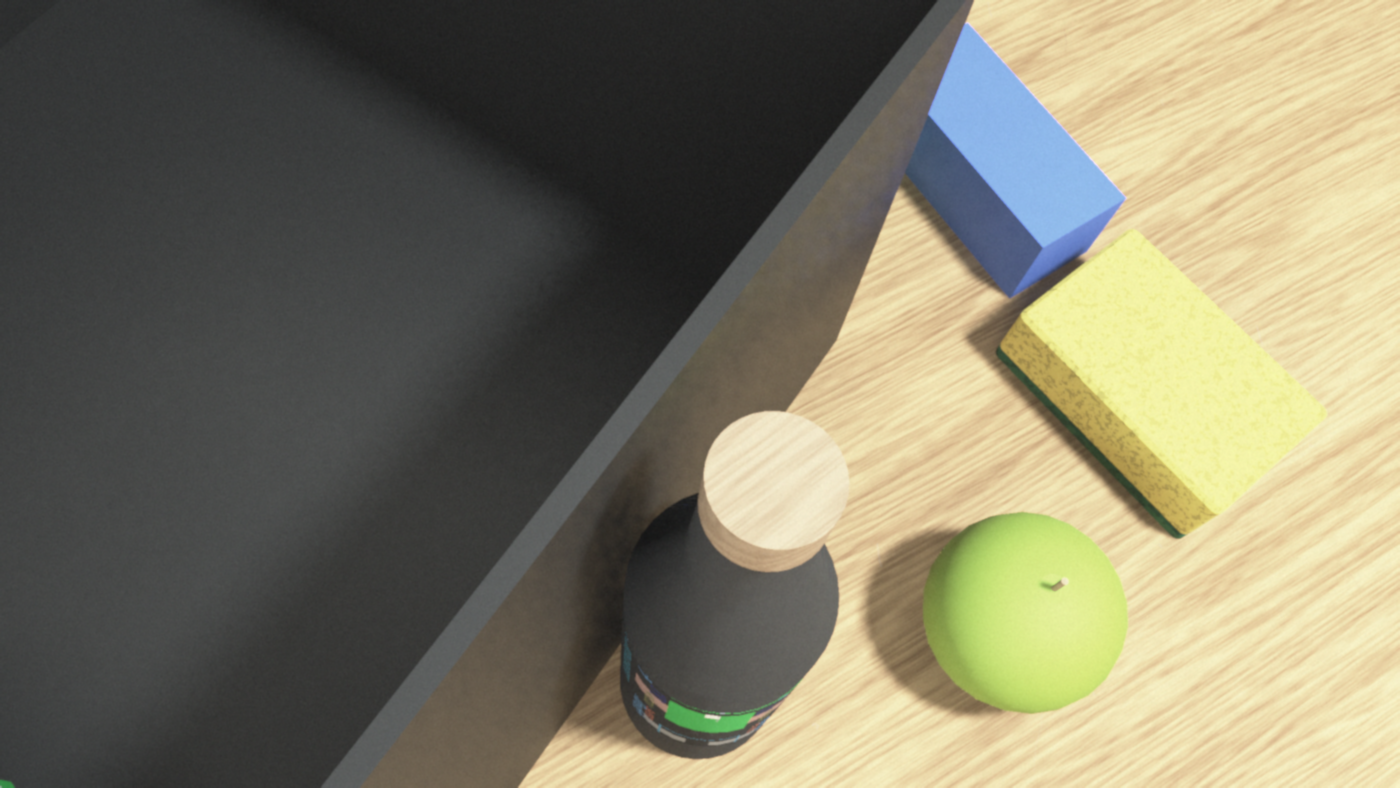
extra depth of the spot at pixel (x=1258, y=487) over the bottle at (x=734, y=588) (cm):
23.4
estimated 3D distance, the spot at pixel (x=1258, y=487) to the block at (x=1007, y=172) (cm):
17.2
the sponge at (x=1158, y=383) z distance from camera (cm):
47.3
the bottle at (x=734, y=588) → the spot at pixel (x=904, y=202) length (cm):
32.2
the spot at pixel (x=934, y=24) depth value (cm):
30.4
